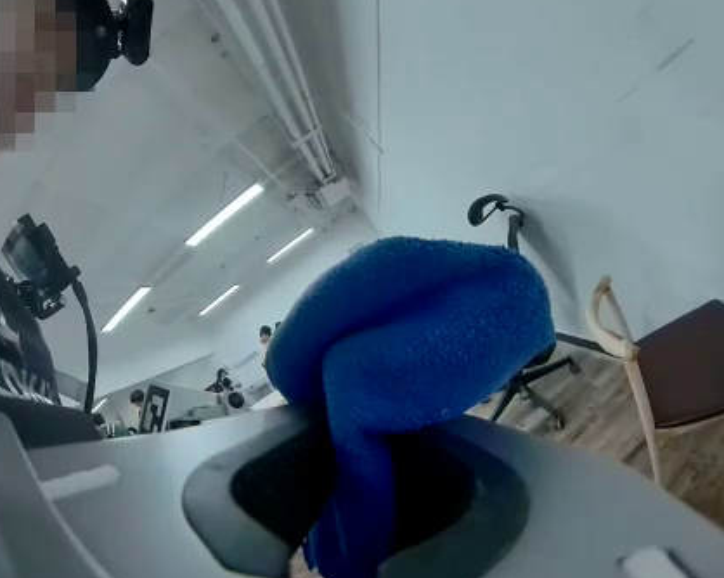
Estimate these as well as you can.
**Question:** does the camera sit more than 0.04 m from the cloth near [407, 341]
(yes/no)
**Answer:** Yes

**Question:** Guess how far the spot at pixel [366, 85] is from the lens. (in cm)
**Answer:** 167.2 cm

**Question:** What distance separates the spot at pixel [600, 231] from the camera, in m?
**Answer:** 0.788 m

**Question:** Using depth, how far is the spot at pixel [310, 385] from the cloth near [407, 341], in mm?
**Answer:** 41 mm

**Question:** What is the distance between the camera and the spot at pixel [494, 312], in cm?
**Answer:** 8.1 cm

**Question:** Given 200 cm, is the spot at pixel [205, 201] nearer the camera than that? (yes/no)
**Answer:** No

